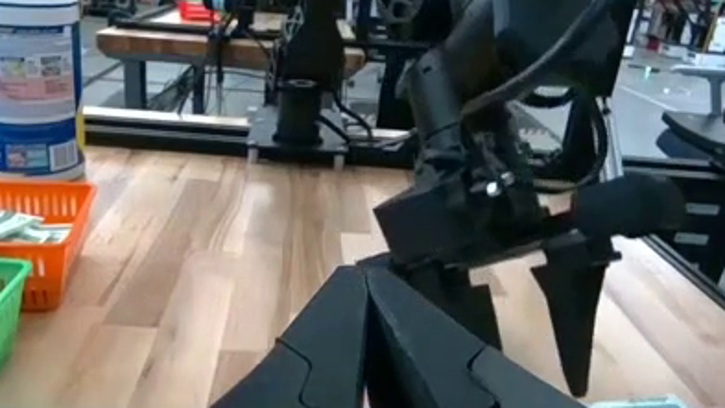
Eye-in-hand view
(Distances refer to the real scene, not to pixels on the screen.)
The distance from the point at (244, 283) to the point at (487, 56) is 10.3 in.
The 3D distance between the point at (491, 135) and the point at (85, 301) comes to 11.8 in.
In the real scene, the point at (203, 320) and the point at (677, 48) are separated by 174.5 in, point to point.
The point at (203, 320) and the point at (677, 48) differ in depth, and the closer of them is the point at (203, 320).
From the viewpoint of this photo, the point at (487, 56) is 12.0 in away.
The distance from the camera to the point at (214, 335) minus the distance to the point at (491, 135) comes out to 2.3 in.
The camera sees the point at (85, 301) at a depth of 16.3 in.
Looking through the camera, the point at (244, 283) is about 18.3 in away.
